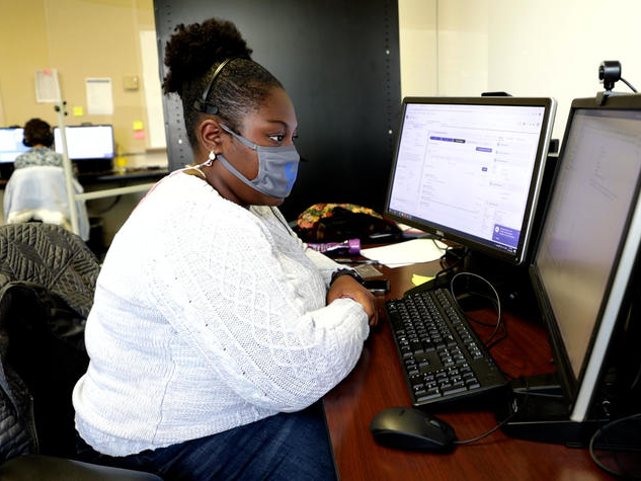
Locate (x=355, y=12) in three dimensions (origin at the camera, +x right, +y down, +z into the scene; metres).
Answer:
(0.16, -1.06, 2.56)

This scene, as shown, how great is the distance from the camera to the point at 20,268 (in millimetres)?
1093

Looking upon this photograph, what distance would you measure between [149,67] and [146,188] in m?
1.53

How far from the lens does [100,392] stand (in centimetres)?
102

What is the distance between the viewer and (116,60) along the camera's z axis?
17.1 feet

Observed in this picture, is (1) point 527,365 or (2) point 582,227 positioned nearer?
(2) point 582,227

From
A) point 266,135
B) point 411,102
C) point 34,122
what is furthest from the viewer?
point 34,122

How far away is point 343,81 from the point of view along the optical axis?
8.55 feet

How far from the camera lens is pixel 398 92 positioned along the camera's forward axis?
8.78 ft

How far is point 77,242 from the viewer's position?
129 cm

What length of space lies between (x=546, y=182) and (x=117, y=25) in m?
4.97

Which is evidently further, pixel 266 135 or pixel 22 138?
pixel 22 138

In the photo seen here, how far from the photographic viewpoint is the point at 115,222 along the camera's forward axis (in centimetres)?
531

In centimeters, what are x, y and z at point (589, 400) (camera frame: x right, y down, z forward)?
(26, 15, 52)

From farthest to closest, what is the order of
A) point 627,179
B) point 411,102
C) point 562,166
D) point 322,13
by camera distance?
1. point 322,13
2. point 411,102
3. point 562,166
4. point 627,179

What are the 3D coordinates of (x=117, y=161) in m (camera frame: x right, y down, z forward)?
(-1.96, -0.77, 5.41)

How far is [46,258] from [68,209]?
3.48 metres

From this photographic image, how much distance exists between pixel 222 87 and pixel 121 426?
2.17ft

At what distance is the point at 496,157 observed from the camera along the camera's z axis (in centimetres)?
121

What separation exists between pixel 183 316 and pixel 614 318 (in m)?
0.60

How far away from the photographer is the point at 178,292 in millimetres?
853

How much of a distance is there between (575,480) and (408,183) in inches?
38.7
